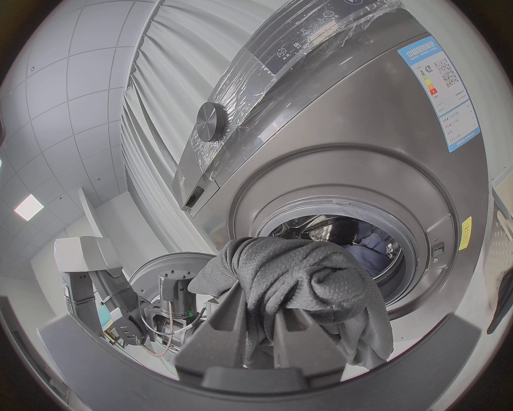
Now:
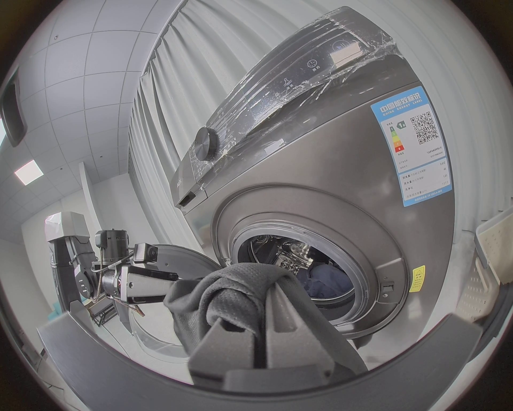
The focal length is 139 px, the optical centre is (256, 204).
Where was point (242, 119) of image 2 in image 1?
[255, 80]
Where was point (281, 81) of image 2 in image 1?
[298, 32]
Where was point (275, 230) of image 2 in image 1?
[310, 209]
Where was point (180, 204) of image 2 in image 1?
[187, 205]
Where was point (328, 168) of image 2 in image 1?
[370, 117]
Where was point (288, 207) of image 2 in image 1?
[326, 176]
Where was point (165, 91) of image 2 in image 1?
[152, 100]
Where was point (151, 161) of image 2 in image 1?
[148, 173]
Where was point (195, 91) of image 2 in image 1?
[182, 93]
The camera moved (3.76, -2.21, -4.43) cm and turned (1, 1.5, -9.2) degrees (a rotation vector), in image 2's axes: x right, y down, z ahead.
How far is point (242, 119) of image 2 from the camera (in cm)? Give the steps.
Match in image 1: (255, 80)
Lens distortion: too large to triangulate
Depth by eye ~ 17.3 cm
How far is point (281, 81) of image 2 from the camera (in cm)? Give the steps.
Match in image 1: (298, 32)
Lens distortion: too large to triangulate
Depth by eye ~ 12.5 cm
